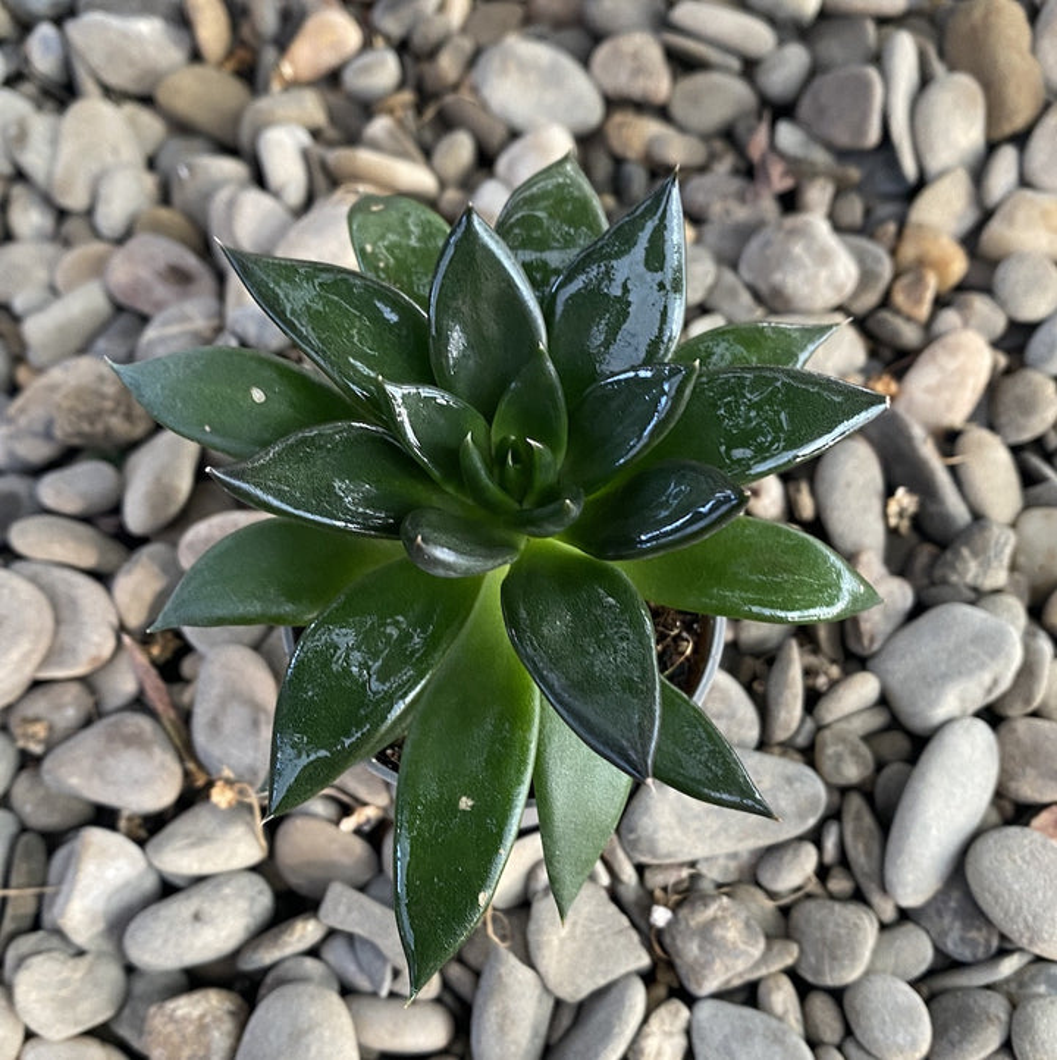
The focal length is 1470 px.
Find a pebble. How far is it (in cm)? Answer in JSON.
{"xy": [715, 825], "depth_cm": 32.2}
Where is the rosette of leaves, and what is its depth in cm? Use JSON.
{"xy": [498, 518], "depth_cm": 25.9}
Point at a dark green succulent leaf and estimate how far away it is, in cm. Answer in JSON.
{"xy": [461, 790], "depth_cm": 25.0}
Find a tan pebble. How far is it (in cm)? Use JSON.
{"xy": [319, 47], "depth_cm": 41.0}
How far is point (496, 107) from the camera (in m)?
0.405
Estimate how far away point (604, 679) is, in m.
0.233
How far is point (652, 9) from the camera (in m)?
0.411
